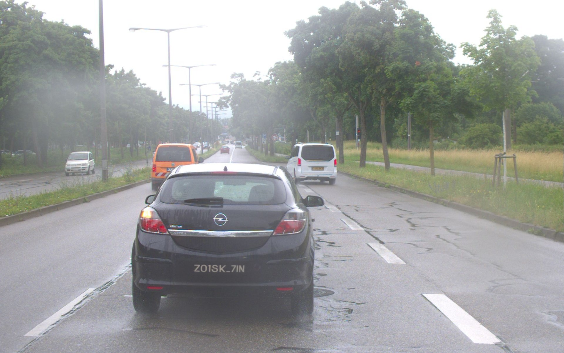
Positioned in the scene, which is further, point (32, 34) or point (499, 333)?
point (32, 34)

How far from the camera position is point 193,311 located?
8.26 metres

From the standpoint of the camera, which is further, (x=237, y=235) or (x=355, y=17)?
(x=355, y=17)

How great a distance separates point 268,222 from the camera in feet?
27.6

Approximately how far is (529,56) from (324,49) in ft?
116

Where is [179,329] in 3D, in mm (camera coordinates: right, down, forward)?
(-845, 1301, 8415)

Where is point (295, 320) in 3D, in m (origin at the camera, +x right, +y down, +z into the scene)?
(0.12, 1.20, 8.29)

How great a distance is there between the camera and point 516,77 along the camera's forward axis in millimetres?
29017

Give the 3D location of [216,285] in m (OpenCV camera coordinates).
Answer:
(-0.53, 0.92, 8.30)

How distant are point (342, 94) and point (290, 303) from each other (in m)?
66.5

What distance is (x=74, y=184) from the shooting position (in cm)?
3223

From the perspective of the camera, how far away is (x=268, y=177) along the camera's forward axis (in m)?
8.49

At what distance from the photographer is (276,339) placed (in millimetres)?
8240

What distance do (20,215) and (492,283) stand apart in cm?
1225

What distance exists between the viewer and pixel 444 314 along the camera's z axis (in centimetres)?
971

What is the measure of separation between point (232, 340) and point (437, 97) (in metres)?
32.2

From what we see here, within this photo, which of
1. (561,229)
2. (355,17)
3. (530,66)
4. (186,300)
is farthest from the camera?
(355,17)

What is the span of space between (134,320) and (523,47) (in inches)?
915

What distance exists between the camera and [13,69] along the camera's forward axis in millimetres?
75033

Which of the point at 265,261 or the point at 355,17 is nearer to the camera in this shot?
the point at 265,261

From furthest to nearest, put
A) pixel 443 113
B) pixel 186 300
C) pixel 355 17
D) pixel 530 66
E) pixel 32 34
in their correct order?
1. pixel 32 34
2. pixel 355 17
3. pixel 443 113
4. pixel 530 66
5. pixel 186 300

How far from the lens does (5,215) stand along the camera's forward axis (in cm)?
2055

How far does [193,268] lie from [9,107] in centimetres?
6281
